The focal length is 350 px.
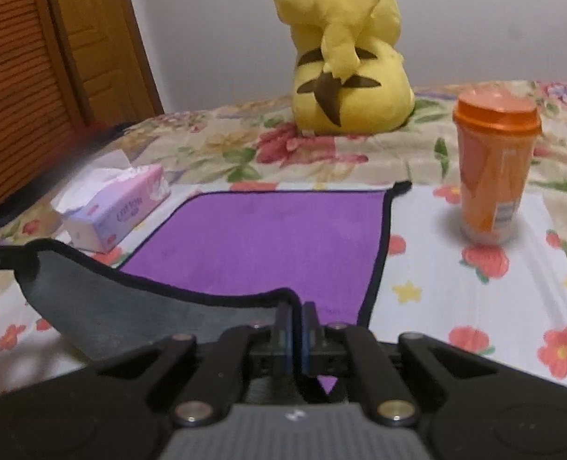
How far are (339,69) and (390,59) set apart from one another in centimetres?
13.5

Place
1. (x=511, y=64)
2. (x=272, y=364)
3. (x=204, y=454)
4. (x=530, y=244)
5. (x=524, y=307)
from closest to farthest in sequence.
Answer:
(x=204, y=454) → (x=272, y=364) → (x=524, y=307) → (x=530, y=244) → (x=511, y=64)

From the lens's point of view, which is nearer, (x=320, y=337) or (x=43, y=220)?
(x=320, y=337)

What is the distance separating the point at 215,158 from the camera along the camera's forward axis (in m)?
0.678

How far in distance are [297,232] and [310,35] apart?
408mm

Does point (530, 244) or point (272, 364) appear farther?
point (530, 244)

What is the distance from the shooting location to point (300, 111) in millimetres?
615

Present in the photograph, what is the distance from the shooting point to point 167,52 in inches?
67.05

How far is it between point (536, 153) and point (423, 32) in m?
1.123

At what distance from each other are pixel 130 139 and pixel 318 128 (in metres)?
0.548

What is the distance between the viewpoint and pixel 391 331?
23.7cm

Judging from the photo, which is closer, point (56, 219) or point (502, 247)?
point (502, 247)

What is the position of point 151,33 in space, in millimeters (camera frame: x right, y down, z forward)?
(-771, -1128, 1649)

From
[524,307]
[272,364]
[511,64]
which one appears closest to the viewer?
[272,364]

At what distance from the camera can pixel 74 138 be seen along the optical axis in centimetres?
87.1

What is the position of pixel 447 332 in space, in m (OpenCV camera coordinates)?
(0.119, 0.075, 0.223)

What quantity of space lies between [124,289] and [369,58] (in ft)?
1.832

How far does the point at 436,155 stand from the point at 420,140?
0.202ft

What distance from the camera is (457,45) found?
121.8cm

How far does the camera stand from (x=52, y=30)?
2.340ft

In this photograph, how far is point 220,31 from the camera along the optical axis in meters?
1.543

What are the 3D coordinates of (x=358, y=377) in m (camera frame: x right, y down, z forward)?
(0.016, 0.032, 0.070)

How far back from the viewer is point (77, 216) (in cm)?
40.2
